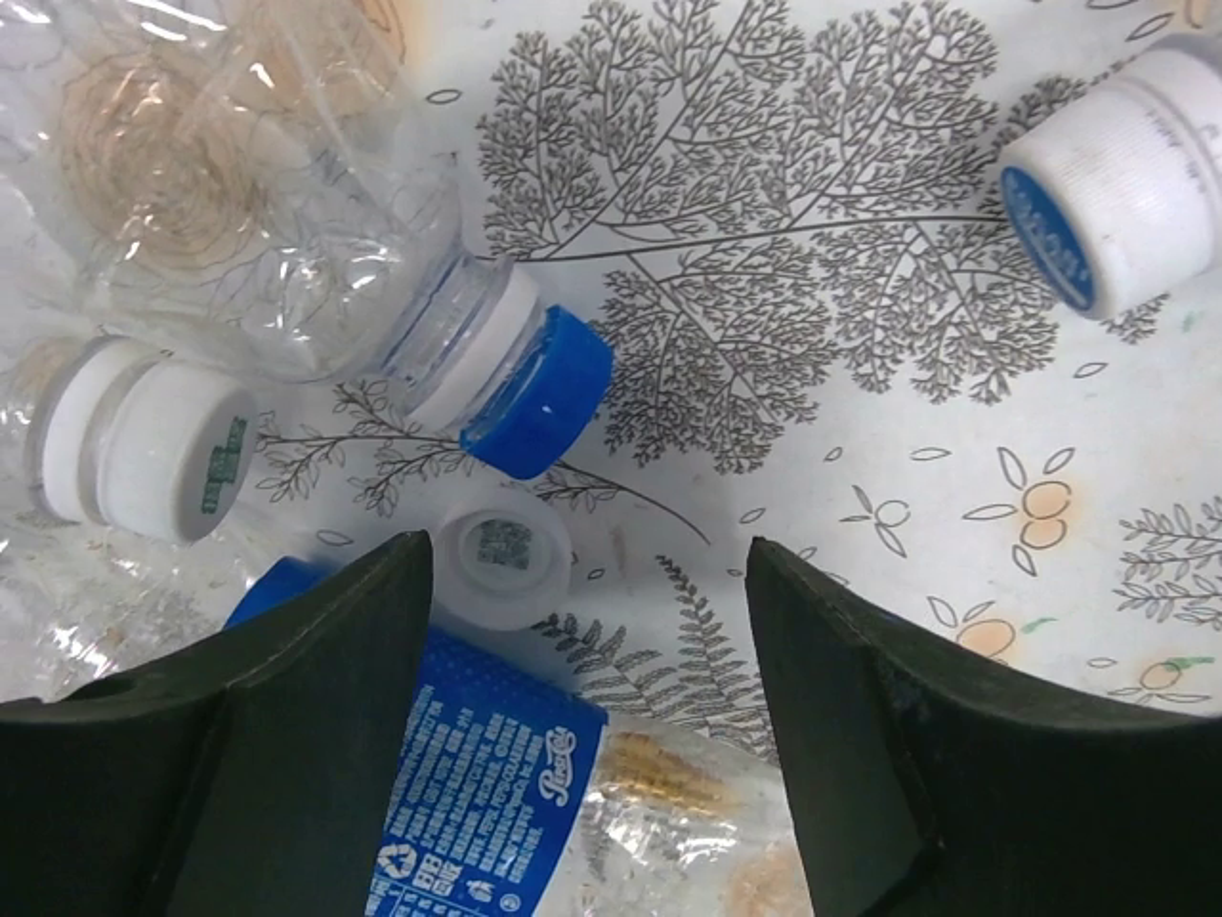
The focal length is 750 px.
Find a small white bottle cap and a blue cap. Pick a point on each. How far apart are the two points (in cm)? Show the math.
Small white bottle cap: pixel (146, 457), depth ≈ 11.6 cm
Blue cap: pixel (541, 411), depth ≈ 12.0 cm
Gap in the image plane ≈ 6.2 cm
Depth gap = 12.0 − 11.6 = 0.4 cm
Total distance = √(gap in the image plane² + depth gap²) = √(6.2² + 0.4²) = 6.2 cm
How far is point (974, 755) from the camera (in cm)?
6.2
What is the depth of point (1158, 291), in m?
0.10
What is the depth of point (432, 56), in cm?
12.8
